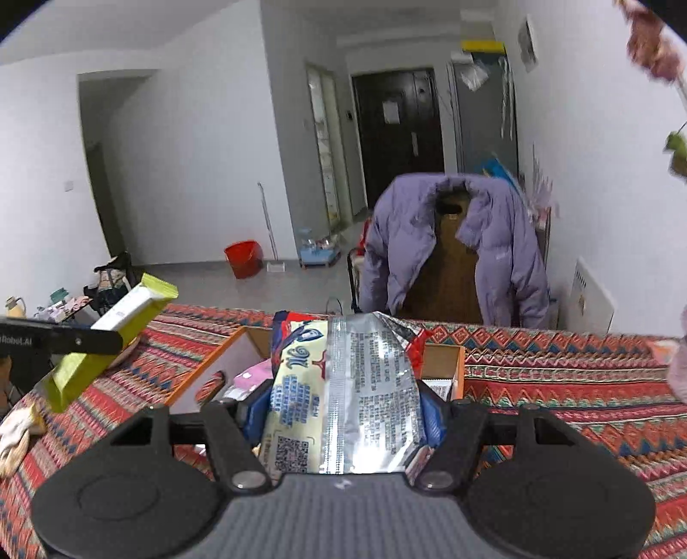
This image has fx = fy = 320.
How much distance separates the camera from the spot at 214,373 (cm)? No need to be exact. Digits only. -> 41
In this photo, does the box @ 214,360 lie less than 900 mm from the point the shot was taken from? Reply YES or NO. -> YES
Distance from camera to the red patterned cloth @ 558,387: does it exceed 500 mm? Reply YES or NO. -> NO
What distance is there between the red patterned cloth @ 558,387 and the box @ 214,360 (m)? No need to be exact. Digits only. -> 0.48
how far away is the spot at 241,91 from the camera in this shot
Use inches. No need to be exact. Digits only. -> 86
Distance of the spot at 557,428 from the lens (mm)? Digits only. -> 71
